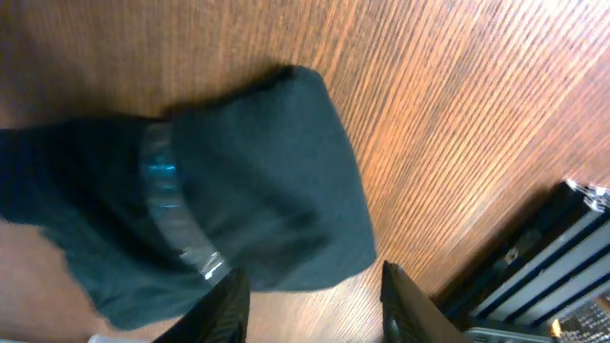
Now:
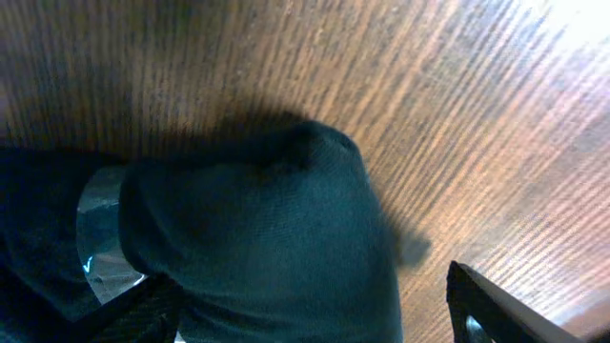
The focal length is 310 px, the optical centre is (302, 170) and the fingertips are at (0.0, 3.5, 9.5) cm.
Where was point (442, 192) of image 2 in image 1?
[379, 118]
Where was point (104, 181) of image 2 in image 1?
[155, 133]
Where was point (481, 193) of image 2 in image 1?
[404, 116]
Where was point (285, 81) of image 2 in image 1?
[264, 52]
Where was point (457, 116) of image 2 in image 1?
[376, 63]
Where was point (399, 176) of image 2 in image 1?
[348, 110]
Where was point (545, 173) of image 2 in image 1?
[440, 96]
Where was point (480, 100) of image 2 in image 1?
[388, 51]
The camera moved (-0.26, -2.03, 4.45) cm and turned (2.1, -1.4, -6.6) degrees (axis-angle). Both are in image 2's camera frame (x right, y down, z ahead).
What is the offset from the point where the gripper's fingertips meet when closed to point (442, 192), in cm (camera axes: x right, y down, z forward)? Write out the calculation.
Same point in image 1: (379, 118)
Lens distortion: small
Without the rotation = (379, 118) rotated by (-2.1, 1.4, 6.6) degrees = (392, 139)
Disparity in y = 139 - 192 = -53 px
Pixels from centre = 139 - 170 = -31 px
Depth = (focal length * move down - pixels from centre * move ahead) / disparity = (310 * (-2.03) - (-31) * 4.45) / (-53) = (-629.3 - (-137.95)) / (-53) = -491.35 / (-53) = 9.3 cm
Right of the camera = (x - centre x) * depth / focal length = (442 - 302) * 9.3 / 310 = 4.2 cm
Down from the camera = (y - centre y) * depth / focal length = (192 - 170) * 9.3 / 310 = 0.7 cm
Offset = (right, down, depth) - fingertips = (4.2, 0.7, 9.3) - (0.0, 3.5, 9.5) = (4.2, -2.8, -0.2) cm
Is that point where the fingertips would close? no
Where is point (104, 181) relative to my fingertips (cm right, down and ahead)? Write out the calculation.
Same point in image 1: (155, 133)
Lens distortion: small
Without the rotation = (155, 133) rotated by (-2.1, 1.4, 6.6) degrees = (169, 129)
Disparity in x = 169 - 104 = 65 px
Pixels from centre = 169 - 302 = -133 px
Depth = (focal length * move right - pixels from centre * move ahead) / disparity = (310 * (-0.26) - (-133) * 4.45) / 65 = (-80.6 - (-591.85)) / 65 = 511.25 / 65 = 7.9 cm
Right of the camera = (x - centre x) * depth / focal length = (104 - 302) * 7.9 / 310 = -5.0 cm
Down from the camera = (y - centre y) * depth / focal length = (181 - 170) * 7.9 / 310 = 0.3 cm
Offset = (right, down, depth) - fingertips = (-5.0, 0.3, 7.9) - (0.0, 3.5, 9.5) = (-5.0, -3.2, -1.6) cm
Is that point where the fingertips would close? no
